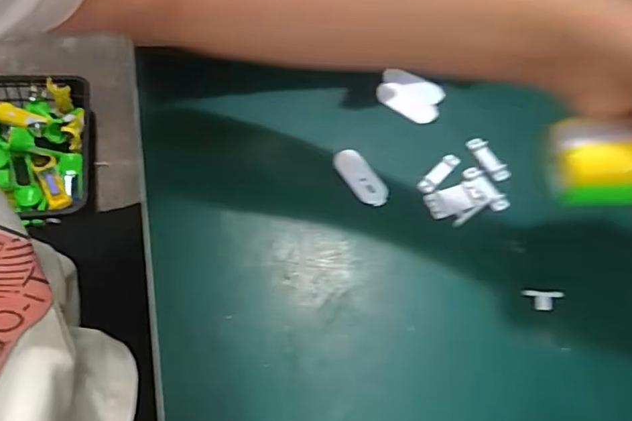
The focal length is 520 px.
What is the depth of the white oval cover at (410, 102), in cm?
41.8
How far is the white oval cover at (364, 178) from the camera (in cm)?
38.7
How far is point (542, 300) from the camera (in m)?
0.327
